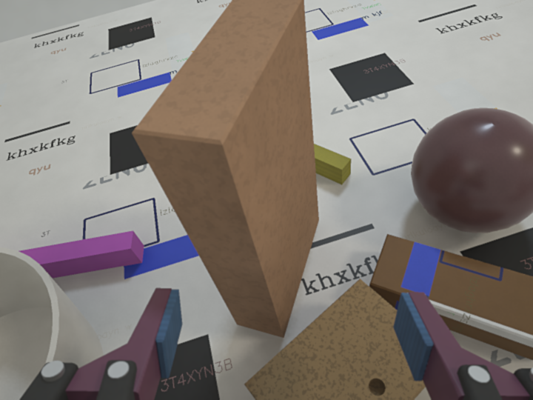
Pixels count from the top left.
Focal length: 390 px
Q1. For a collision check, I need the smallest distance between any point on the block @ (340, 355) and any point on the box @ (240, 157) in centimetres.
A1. 1.3

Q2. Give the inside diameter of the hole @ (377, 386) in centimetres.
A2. 0.6

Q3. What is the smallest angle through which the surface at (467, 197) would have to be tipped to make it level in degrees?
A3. 67

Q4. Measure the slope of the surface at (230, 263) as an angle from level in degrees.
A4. 90

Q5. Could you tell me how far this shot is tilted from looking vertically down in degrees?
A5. 40

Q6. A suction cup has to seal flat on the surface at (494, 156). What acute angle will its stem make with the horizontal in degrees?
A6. 56

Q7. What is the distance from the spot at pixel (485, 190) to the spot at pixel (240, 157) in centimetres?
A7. 13.1

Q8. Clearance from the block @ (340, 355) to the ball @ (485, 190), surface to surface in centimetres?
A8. 5.8

